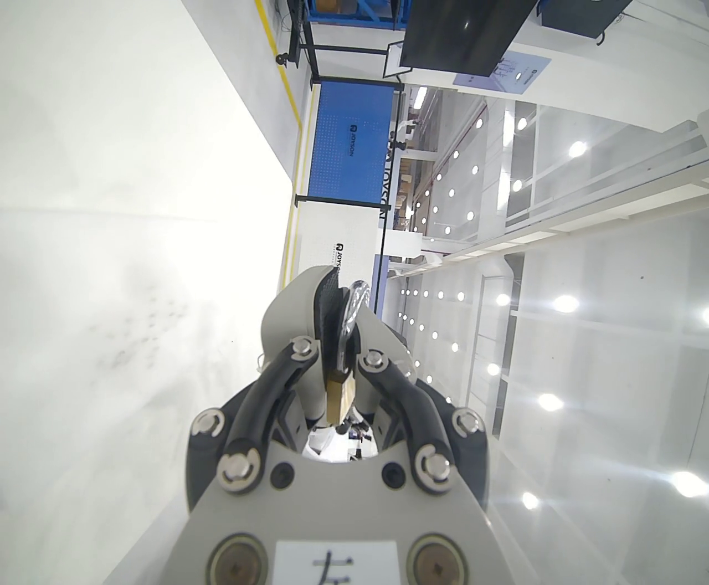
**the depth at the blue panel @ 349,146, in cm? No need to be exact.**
318 centimeters.

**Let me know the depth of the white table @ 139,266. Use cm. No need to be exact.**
25 centimeters.

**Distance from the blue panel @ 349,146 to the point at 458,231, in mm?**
4825 millimeters.

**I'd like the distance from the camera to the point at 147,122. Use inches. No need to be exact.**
9 inches.

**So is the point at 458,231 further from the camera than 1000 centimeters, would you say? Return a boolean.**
False

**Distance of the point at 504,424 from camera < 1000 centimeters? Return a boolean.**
True

